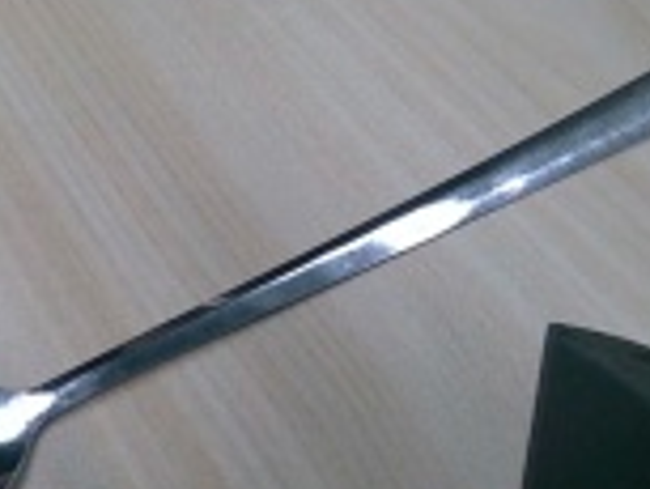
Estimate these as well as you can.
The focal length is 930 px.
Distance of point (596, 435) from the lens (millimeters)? 93 millimeters
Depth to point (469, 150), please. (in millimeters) 171 millimeters
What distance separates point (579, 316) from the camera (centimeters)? 15.8 centimeters
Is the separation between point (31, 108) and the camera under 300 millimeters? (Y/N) Y
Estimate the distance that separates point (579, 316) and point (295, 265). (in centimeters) 4.6 centimeters
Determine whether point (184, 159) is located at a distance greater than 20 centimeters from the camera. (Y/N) N
